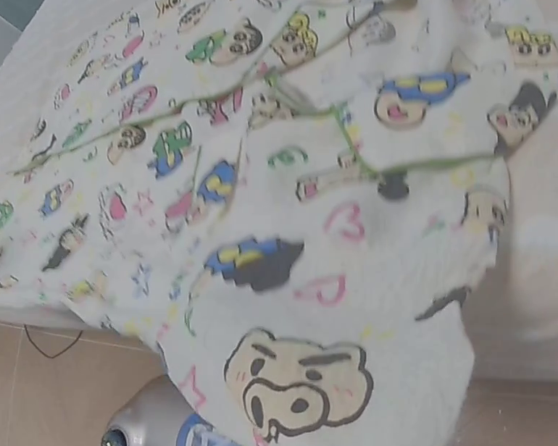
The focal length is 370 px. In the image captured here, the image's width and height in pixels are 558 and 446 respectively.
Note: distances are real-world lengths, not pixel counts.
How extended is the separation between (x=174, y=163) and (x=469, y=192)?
0.220 m

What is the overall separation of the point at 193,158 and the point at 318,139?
0.109m

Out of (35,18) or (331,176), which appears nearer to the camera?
(331,176)

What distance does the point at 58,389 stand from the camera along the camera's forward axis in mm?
918

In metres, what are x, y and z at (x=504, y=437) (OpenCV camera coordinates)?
(0.340, 0.311, 0.440)

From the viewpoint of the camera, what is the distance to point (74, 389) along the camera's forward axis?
88.6 centimetres

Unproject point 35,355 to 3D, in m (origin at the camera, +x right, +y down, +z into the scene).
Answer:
(-0.777, 0.372, 1.033)

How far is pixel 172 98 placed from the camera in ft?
1.144

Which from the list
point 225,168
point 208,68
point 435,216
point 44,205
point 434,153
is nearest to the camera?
point 435,216

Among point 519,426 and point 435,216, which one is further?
point 519,426

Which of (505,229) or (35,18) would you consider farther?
(35,18)

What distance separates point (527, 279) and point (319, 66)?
0.196 meters

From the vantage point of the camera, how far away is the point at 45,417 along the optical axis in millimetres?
904

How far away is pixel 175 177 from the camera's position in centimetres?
29.4

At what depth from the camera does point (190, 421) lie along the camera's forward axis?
0.401 meters

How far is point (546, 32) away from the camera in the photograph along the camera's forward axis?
0.681 ft

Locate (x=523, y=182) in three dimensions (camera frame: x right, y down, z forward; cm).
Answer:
(12.9, -2.7, 18.0)

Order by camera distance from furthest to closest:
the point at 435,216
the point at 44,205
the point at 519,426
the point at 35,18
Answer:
1. the point at 35,18
2. the point at 519,426
3. the point at 44,205
4. the point at 435,216

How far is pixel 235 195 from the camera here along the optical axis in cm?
23.7

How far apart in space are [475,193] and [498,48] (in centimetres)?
12.0

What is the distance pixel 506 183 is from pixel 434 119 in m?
0.054

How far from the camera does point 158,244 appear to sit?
0.892ft

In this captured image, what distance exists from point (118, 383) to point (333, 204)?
0.843 meters
